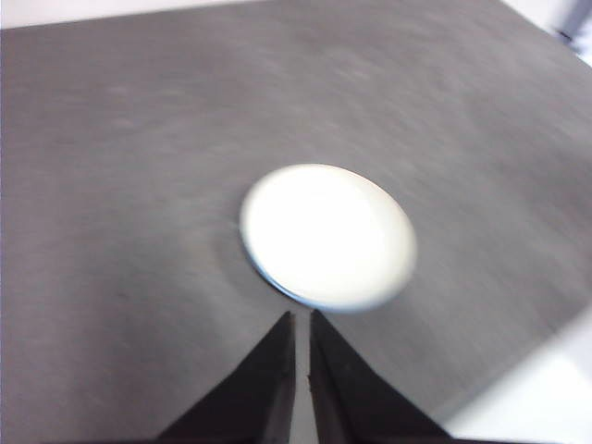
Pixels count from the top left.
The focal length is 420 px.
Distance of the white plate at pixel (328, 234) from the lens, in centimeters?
52.2 centimeters
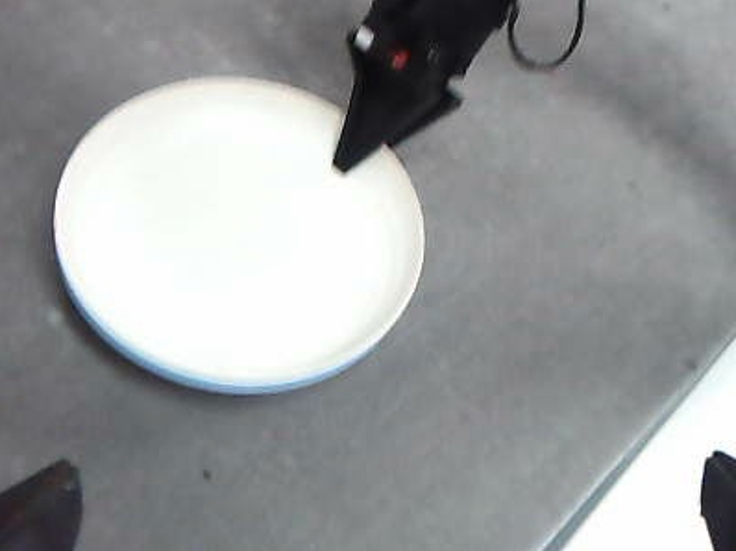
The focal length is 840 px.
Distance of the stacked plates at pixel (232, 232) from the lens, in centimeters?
52.3 centimeters
